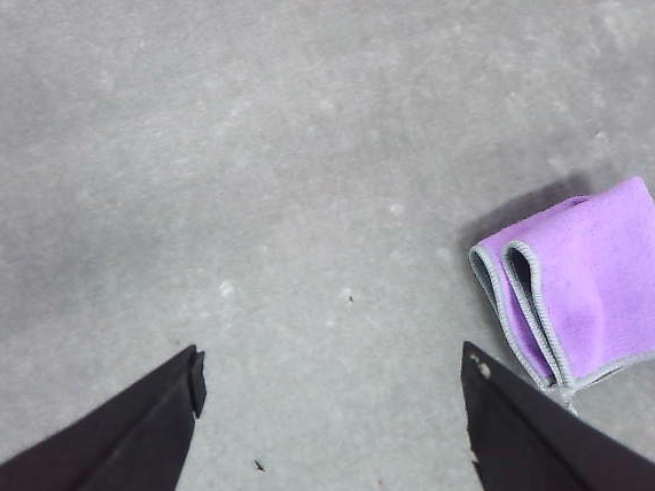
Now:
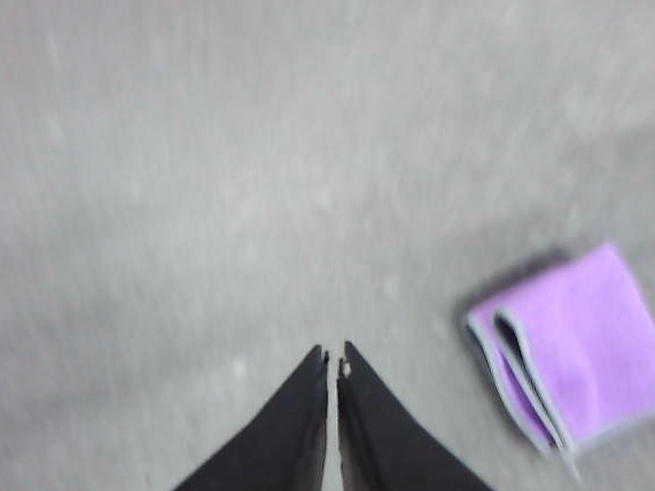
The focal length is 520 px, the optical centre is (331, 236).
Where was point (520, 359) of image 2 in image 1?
[529, 295]
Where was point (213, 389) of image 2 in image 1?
[198, 311]
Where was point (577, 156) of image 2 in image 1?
[612, 69]
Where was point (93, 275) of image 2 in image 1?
[58, 179]
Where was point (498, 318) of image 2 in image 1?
[512, 252]
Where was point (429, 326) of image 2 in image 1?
[434, 253]
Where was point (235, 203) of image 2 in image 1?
[224, 102]
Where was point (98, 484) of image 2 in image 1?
[72, 407]
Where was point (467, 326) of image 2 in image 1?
[476, 256]
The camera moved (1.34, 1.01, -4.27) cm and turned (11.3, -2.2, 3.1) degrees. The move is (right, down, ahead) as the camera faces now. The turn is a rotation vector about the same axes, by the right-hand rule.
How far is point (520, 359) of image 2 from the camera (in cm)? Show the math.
In image 1: (529, 295)
Lens distortion: small
Without the rotation = (529, 295) rotated by (-11.3, 2.2, -3.1) degrees = (567, 392)
Shift in x = 567 − 520 = 47 px
Pixels from centre = 567 − 331 = 236 px
Depth = (focal length × move right − pixels from centre × move ahead) / shift = (520 × 1.34 − 236 × (-4.27)) / 47 = (696.8 − (-1007.72)) / 47 = 1704.52 / 47 = 36.3 cm
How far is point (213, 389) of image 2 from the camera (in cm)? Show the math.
In image 1: (198, 311)
Lens distortion: small
Without the rotation = (198, 311) rotated by (-11.3, 2.2, -3.1) degrees = (220, 426)
Shift in y = 426 − 389 = 37 px
Pixels from centre = 426 − 236 = 190 px
Depth = (focal length × move down − pixels from centre × move ahead) / shift = (520 × 1.01 − 190 × (-4.27)) / 37 = (525.2 − (-811.3)) / 37 = 1336.5 / 37 = 36.1 cm
